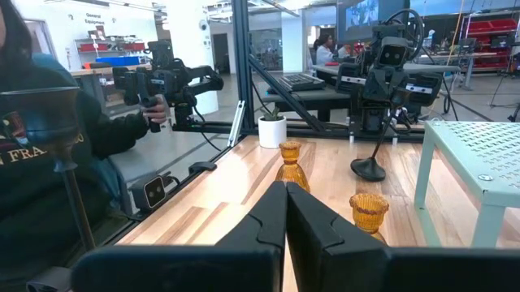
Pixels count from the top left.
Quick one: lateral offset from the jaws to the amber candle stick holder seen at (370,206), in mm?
right: 102
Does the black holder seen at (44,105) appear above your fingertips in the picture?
yes
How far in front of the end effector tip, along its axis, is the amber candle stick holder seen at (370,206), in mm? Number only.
137
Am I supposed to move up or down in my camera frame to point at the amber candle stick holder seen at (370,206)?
down
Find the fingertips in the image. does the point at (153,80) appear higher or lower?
higher
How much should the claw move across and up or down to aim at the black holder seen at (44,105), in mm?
left: 123; up: 28
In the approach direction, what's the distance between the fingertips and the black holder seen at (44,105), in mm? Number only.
40
